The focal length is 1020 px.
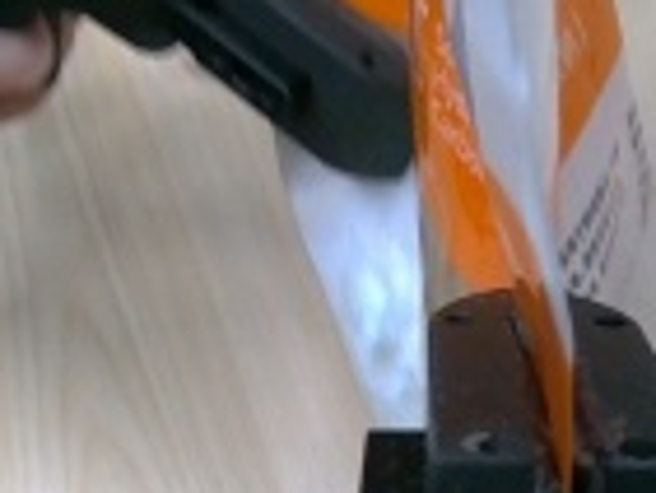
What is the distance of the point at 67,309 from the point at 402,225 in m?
0.141

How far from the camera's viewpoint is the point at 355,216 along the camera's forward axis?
0.577 feet

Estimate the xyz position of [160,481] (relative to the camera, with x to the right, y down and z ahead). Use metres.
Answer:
(-0.038, 0.055, 0.238)

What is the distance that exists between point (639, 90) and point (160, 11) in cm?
15.7

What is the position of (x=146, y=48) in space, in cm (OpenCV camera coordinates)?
(-3.0, -3.3, 17.4)

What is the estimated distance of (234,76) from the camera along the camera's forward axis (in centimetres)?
17.1

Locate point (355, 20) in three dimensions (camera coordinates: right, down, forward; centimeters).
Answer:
(0.5, -3.6, 16.6)

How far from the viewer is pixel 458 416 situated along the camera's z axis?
0.259ft

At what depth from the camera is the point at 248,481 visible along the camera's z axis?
232 mm

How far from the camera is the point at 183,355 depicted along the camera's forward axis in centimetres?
26.1

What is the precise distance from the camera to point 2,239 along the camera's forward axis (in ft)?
1.007

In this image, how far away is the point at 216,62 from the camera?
0.560 feet

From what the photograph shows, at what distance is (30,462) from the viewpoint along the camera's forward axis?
25.3cm

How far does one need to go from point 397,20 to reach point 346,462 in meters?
0.105

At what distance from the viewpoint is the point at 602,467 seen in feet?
0.235
